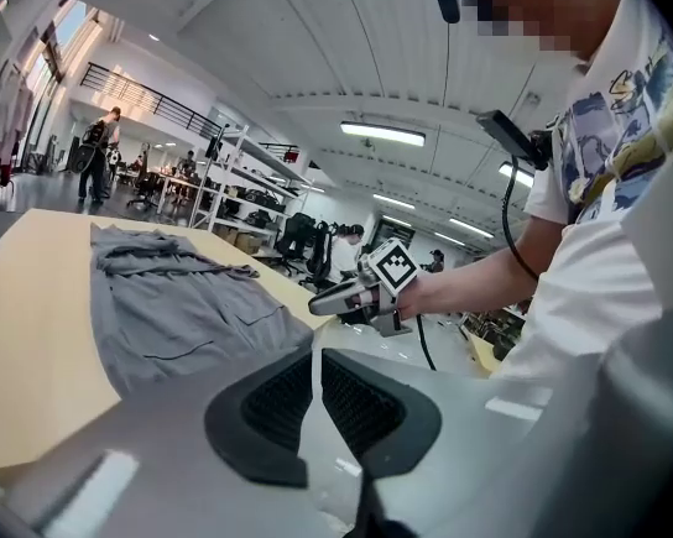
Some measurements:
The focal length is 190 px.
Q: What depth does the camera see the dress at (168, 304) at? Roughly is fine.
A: Roughly 293 millimetres.
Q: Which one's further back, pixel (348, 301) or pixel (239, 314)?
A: Pixel (239, 314).
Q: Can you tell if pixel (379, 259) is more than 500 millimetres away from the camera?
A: No.
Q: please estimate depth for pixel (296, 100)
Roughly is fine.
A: Roughly 2176 millimetres.
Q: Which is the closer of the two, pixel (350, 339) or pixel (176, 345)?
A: Pixel (176, 345).
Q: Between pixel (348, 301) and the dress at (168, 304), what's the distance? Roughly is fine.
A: Roughly 362 millimetres.
